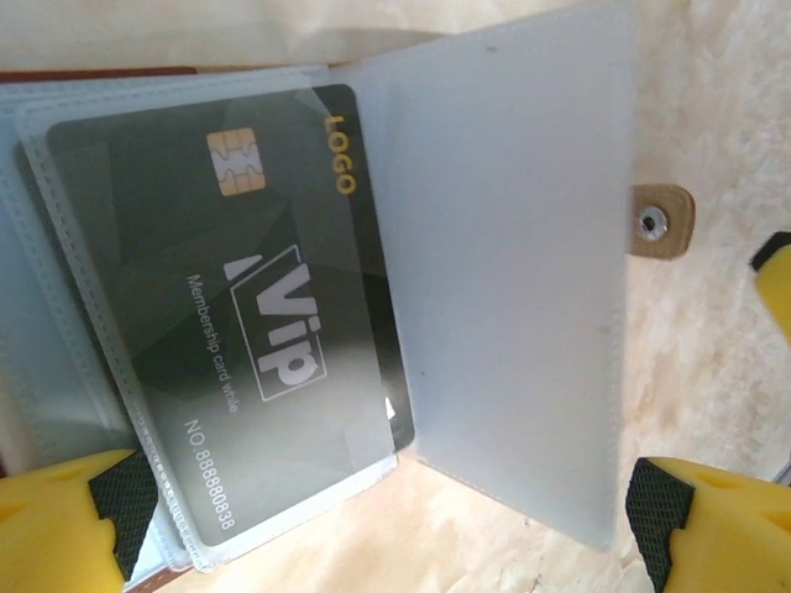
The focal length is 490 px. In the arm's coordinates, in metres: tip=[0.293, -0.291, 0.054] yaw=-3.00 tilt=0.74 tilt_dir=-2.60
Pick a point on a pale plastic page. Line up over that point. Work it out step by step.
Pale plastic page: at (519, 247)
Spot straight below the gripper: (320, 432)
Gap right in the image ≈ 0.019 m
Gap up in the image ≈ 0.044 m
Image right, in the arm's axes = (cos(yaw), sin(yaw)) = (cos(-3.00), sin(-3.00)) = (-0.990, -0.141)
Image up, in the arm's axes = (-sin(yaw), cos(yaw)) = (0.141, -0.990)
Move = gap right * image right + gap up * image up = 0.019 * (-0.990, -0.141) + 0.044 * (0.141, -0.990) = (-0.013, -0.046) m
Target = tip + move = (0.293, -0.291) + (-0.013, -0.046) = (0.280, -0.337) m
Length of the move = sqrt((-0.013)^2 + (-0.046)^2) = 0.048 m
Lined up to begin with (within 0.02 m)? 0.048 >= 0.02, so no
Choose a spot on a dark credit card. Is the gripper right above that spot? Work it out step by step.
Dark credit card: at (247, 321)
Spot straight below the gripper: (320, 432)
Gap right in the image ≈ -0.016 m
Gap up in the image ≈ 0.029 m
Image right, in the arm's axes = (cos(yaw), sin(yaw)) = (cos(-3.00), sin(-3.00)) = (-0.990, -0.141)
Image up, in the arm's axes = (-sin(yaw), cos(yaw)) = (0.141, -0.990)
Move = gap right * image right + gap up * image up = -0.016 * (-0.990, -0.141) + 0.029 * (0.141, -0.990) = (0.020, -0.026) m
Target = tip + move = (0.293, -0.291) + (0.020, -0.026) = (0.313, -0.317) m
Length of the move = sqrt(0.020^2 + (-0.026)^2) = 0.033 m
Lined up (within 0.02 m)? 0.033 >= 0.02, so no
